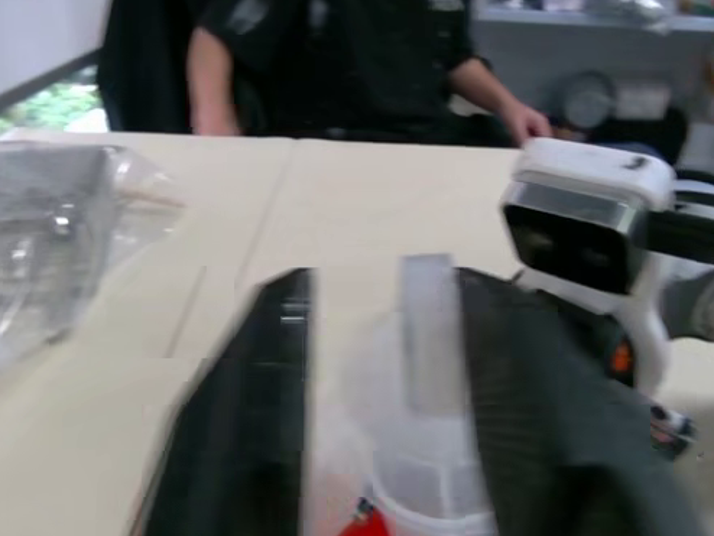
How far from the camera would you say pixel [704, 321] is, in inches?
approximately 10.8 in
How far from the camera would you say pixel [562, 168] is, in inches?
approximately 7.6 in
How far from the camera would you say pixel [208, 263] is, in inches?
approximately 18.7 in
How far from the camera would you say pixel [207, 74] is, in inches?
approximately 35.6 in
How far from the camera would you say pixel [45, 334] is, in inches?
approximately 15.0 in
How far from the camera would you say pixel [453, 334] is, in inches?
approximately 3.7 in
